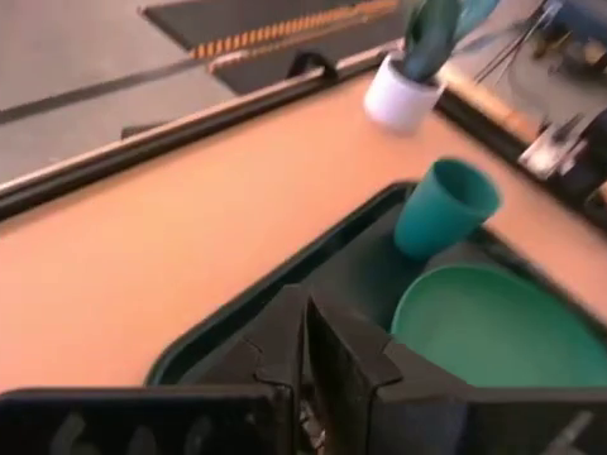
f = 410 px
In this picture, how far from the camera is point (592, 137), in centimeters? 59.5
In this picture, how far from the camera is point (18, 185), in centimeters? 36.5
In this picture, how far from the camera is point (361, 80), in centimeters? 70.4
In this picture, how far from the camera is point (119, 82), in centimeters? 186.3
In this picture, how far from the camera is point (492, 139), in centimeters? 70.1
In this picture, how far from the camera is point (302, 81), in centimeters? 63.4
